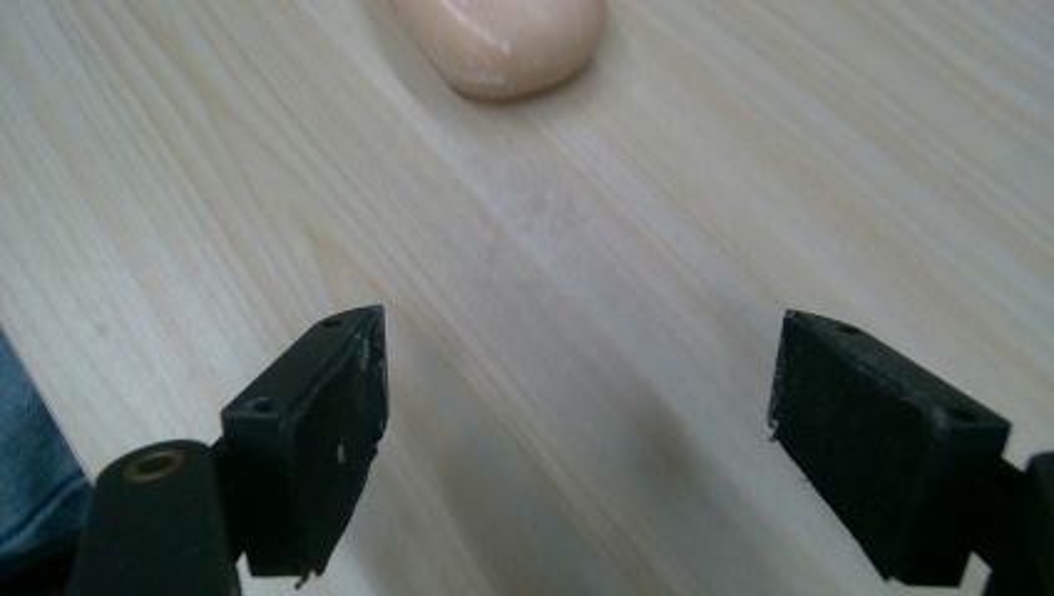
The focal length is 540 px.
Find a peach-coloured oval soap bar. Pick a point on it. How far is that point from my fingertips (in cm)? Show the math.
Where the fingertips would meet: at (568, 329), depth ≈ 11.2 cm
Peach-coloured oval soap bar: at (505, 45), depth ≈ 13.6 cm
Forward = object depth - fingertip depth = 13.6 - 11.2 = 2.4 cm
Right of the fingertips ≈ -1.4 cm
Down from the fingertips ≈ -7.0 cm
Total distance = sqrt(forward^2 + right^2 + down^2) = sqrt(2.4^2 + (-1.4)^2 + (-7.0)^2) = 7.5 cm
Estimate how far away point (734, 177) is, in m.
0.150
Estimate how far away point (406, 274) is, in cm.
13.4
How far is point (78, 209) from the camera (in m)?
0.135
